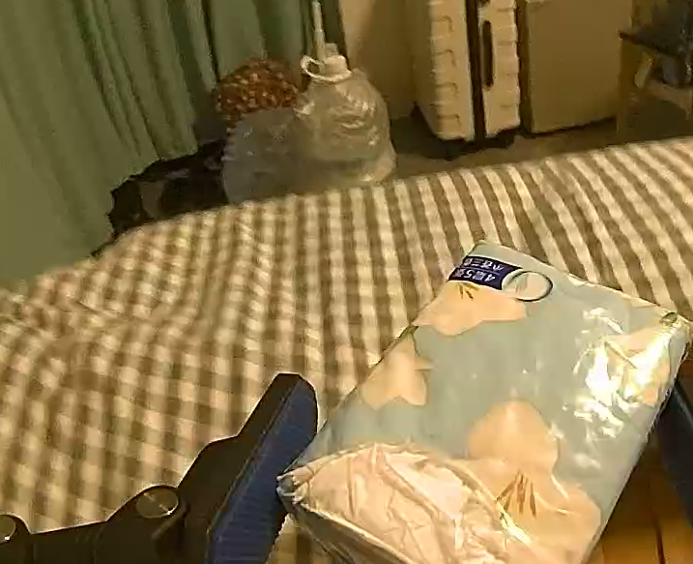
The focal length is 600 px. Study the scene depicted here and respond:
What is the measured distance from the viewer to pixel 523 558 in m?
0.078

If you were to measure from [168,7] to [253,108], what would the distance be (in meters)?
0.513

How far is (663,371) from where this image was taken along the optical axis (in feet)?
0.308

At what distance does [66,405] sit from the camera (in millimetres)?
301

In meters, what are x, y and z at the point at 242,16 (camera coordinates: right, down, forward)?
(-0.424, -0.954, 2.025)

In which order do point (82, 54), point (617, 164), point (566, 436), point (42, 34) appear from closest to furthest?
point (566, 436)
point (617, 164)
point (42, 34)
point (82, 54)

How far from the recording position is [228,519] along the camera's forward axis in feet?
0.257

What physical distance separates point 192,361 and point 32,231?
119.0cm

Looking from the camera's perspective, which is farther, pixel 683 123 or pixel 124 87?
pixel 124 87

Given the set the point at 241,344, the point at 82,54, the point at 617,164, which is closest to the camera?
the point at 241,344

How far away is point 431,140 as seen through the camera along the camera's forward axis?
1957mm

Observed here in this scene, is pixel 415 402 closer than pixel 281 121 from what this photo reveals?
Yes

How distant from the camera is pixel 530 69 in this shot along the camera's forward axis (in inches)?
67.35

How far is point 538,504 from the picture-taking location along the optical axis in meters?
0.083

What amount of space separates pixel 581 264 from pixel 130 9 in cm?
200.8

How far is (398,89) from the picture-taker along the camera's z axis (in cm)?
211.8

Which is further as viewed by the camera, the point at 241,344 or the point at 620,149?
the point at 620,149

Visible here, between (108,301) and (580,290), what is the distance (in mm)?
344

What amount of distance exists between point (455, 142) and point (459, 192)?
1477 millimetres

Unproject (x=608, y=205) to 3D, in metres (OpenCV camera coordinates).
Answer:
(0.183, -0.053, 0.385)

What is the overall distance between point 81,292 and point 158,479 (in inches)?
6.01

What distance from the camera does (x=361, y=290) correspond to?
0.382 metres

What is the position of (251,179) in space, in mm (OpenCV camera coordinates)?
(-284, -292, 1713)
